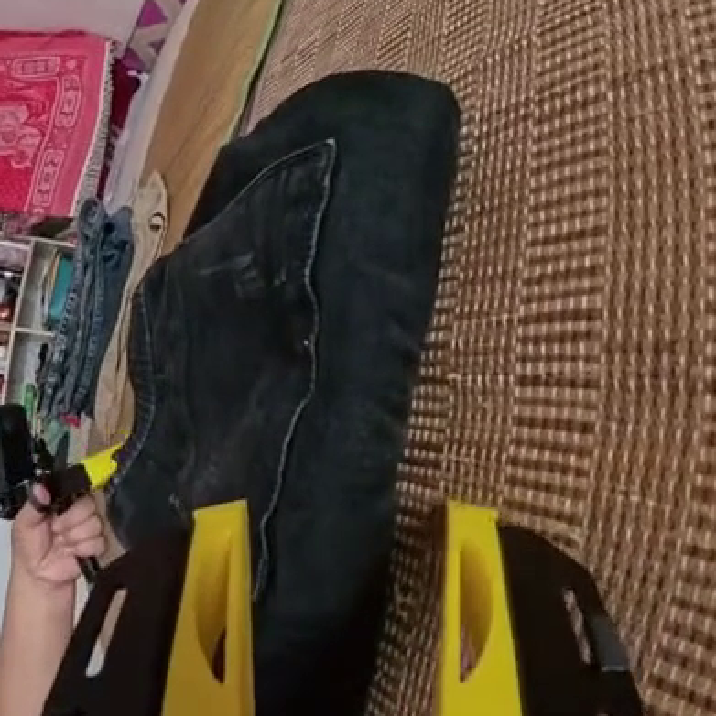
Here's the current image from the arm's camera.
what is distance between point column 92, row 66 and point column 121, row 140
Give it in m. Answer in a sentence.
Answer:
The distance separating point column 92, row 66 and point column 121, row 140 is roughly 0.45 m.
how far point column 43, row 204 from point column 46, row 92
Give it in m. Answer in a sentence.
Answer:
As the crow flies, point column 43, row 204 to point column 46, row 92 is 0.62 m.
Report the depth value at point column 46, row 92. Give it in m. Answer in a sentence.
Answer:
Measured from the camera, point column 46, row 92 is 2.34 m away.
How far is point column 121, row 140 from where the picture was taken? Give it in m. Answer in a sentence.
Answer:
Point column 121, row 140 lies at roughly 2.58 m from the camera.
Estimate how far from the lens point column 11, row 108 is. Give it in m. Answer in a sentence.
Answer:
The distance between the lens and point column 11, row 108 is 2.29 m.
